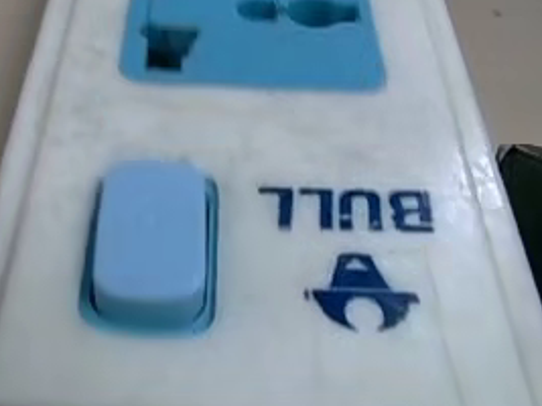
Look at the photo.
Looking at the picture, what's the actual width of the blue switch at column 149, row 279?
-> 0.4 inches
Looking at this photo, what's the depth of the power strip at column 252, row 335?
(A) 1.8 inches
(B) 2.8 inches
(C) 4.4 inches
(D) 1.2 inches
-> (B)
